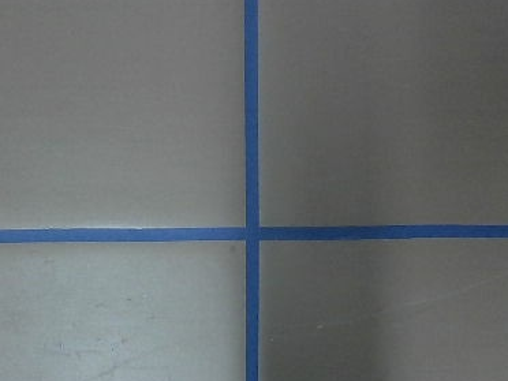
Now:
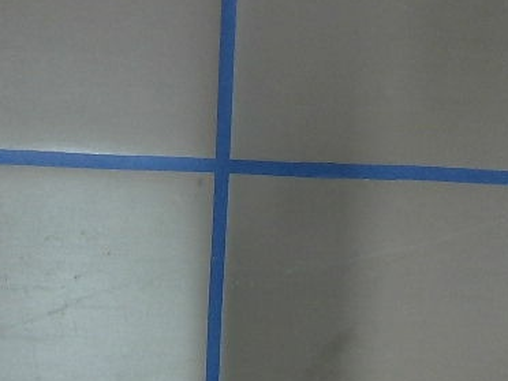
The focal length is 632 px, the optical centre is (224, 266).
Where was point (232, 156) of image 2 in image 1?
[261, 224]
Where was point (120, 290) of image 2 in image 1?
[164, 351]
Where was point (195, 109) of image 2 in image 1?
[226, 185]
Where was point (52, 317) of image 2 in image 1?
[102, 379]
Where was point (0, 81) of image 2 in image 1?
[54, 169]
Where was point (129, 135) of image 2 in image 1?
[168, 211]
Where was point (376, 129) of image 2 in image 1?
[390, 193]
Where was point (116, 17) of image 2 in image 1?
[154, 109]
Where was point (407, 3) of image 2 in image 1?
[410, 82]
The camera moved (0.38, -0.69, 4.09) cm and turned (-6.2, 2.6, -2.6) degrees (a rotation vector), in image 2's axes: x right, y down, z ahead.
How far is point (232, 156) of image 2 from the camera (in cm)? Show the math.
In image 1: (261, 224)
Lens distortion: small
Corrected for the turn = (261, 224) rotated by (6.2, -2.6, 2.6) degrees = (236, 156)
Disparity in x = 236 - 232 = 4 px, too small to triangulate
Estimated depth ~ 43.5 cm
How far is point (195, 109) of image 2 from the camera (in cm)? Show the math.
In image 1: (226, 185)
Lens distortion: small
Corrected for the turn = (226, 185) rotated by (6.2, -2.6, 2.6) degrees = (202, 114)
Disparity in x = 202 - 195 = 7 px, too small to triangulate
Estimated depth ~ 42.7 cm
